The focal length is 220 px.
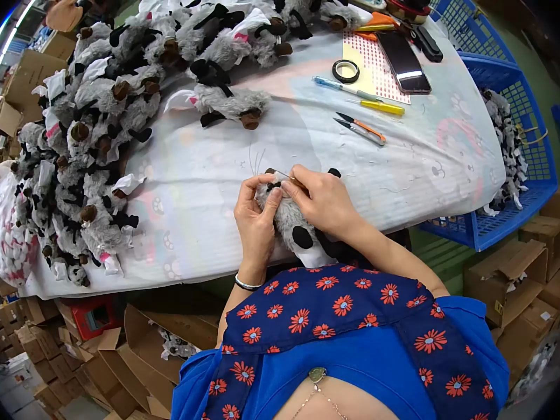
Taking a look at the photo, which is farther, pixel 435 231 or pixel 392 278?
pixel 435 231

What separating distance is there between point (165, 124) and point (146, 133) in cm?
5.0

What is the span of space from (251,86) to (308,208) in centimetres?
28.0

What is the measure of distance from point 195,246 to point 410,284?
15.02 inches

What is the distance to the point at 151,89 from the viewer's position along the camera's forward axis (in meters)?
0.332

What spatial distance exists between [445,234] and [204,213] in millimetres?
975

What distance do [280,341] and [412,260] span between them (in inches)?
8.93

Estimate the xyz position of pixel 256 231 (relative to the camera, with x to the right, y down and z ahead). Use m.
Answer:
(-0.034, 0.031, 0.311)

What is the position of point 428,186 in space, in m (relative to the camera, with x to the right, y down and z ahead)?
(0.276, -0.045, 0.328)

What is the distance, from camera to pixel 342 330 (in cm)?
17.4

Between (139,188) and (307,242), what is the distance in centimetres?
41.1

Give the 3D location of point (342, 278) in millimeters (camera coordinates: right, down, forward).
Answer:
(73, 80, 236)

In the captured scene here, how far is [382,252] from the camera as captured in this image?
0.275 meters

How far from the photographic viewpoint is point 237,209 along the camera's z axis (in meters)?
0.319

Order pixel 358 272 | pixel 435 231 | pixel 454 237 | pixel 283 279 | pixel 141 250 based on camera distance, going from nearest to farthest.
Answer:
1. pixel 358 272
2. pixel 283 279
3. pixel 141 250
4. pixel 454 237
5. pixel 435 231

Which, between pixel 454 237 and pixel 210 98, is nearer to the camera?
pixel 210 98

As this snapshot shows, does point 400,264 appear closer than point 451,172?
Yes

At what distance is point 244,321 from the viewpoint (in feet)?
0.754

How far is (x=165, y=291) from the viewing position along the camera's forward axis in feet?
5.489

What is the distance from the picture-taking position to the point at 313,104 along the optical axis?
0.363 metres

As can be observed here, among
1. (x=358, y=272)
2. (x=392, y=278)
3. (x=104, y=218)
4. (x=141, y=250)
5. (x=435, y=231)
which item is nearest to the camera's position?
(x=392, y=278)

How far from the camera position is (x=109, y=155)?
382 millimetres

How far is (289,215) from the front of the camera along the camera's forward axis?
32.3 cm
